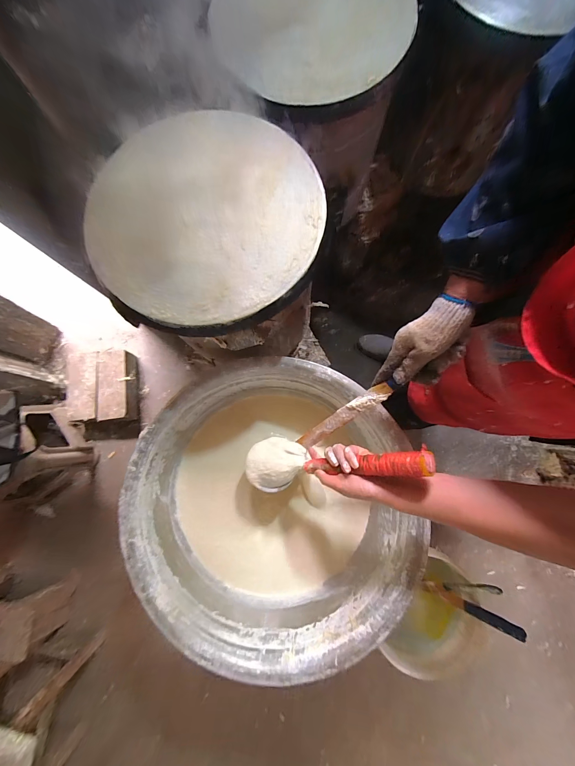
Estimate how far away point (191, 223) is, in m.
0.446
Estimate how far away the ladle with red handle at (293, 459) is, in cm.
48.7
